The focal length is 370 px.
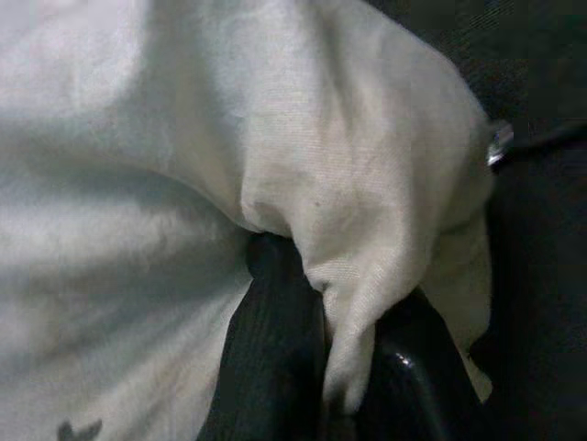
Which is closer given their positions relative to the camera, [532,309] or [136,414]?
[136,414]

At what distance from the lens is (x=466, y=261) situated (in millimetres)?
107

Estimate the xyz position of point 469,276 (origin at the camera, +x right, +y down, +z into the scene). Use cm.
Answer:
(5.2, 1.7, 11.0)

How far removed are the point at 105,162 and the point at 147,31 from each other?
0.02 m

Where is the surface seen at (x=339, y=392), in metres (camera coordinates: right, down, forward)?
(0.007, 0.028, 0.061)

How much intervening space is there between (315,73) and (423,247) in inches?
1.35

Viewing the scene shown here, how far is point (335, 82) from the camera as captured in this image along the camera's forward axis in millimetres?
64

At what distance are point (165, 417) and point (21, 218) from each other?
50 millimetres

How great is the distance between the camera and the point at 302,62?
0.210 ft

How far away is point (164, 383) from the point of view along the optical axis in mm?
81

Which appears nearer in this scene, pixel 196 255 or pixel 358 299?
pixel 358 299

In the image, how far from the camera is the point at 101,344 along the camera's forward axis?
81 mm

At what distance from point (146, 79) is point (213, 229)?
31mm

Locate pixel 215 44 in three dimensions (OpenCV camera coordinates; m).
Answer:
(-0.014, -0.030, 0.065)

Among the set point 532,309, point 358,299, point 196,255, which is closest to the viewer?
point 358,299

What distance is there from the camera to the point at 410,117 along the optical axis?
64 mm

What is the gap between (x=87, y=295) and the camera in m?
0.08

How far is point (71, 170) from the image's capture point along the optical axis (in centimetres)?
7.0

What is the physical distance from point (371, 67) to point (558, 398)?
120mm

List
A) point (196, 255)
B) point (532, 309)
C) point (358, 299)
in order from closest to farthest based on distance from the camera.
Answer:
1. point (358, 299)
2. point (196, 255)
3. point (532, 309)

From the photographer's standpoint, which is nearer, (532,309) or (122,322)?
(122,322)

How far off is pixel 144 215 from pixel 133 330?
2.7cm

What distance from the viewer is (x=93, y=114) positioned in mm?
63
